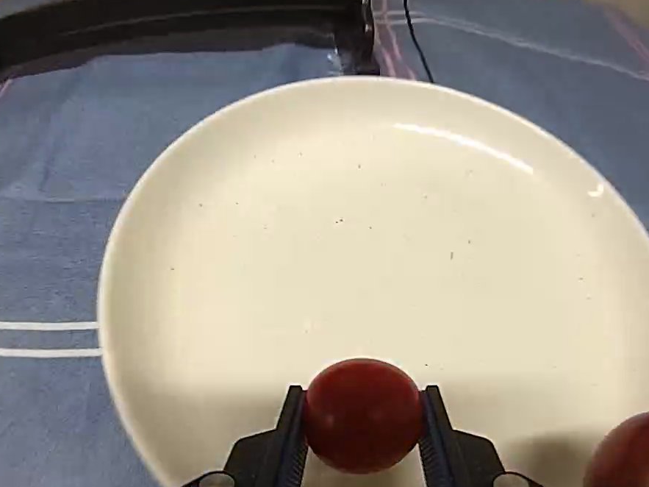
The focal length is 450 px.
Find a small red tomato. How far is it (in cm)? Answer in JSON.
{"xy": [363, 414], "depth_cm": 10.4}
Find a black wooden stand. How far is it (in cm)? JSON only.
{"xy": [134, 4], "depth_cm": 24.4}
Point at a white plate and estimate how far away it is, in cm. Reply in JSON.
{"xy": [295, 247], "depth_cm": 20.6}
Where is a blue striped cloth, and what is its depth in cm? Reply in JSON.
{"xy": [1, 247], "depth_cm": 18.5}
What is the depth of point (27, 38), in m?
0.231
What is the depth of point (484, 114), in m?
0.243
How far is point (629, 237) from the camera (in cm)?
21.1
